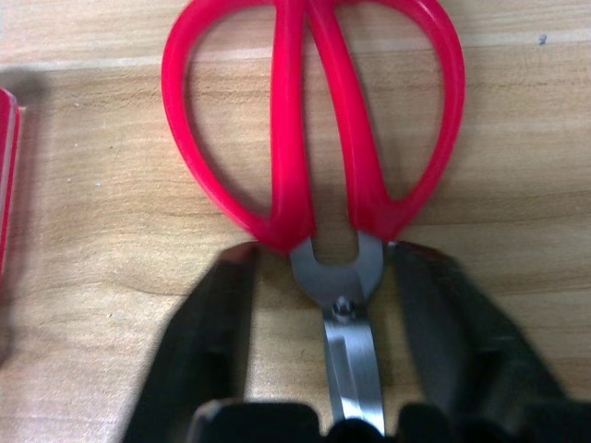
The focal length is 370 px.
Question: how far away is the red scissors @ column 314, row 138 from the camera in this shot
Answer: Approx. 11.2 cm.

